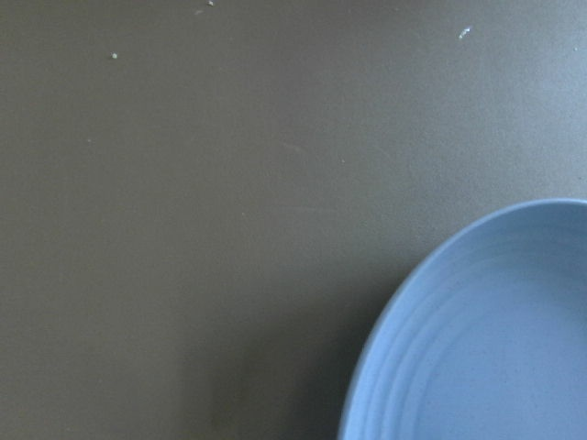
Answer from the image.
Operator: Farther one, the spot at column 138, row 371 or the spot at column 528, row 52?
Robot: It's the spot at column 528, row 52.
